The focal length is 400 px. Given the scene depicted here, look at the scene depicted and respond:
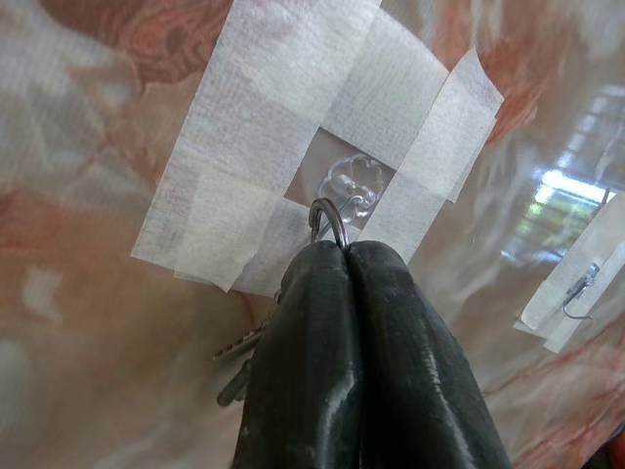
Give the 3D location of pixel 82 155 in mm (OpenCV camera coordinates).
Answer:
(-52, -17, 89)

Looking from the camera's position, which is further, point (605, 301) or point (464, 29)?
point (605, 301)

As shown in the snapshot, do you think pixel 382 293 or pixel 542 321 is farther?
pixel 542 321

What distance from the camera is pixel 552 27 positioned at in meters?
0.142

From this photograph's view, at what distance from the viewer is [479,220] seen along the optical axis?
0.575ft

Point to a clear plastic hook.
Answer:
(350,182)

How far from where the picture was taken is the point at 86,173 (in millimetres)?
91

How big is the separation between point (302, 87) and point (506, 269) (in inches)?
6.16

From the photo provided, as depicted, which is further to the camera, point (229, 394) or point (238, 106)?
point (229, 394)

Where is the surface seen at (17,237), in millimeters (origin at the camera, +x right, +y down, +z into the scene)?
(-67, 1, 90)

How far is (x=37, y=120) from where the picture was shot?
0.268 feet

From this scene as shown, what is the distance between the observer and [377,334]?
2.51 inches

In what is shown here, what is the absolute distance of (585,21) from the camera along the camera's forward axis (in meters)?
0.151

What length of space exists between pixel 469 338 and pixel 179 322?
6.60 inches

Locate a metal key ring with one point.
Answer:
(330, 219)

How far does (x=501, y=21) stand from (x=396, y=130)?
5.0cm

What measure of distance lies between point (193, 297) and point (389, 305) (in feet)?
0.239

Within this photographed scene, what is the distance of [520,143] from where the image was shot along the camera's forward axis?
16.3 centimetres

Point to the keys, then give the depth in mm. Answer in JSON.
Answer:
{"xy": [231, 389], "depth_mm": 147}

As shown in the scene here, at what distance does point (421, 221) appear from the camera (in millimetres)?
154
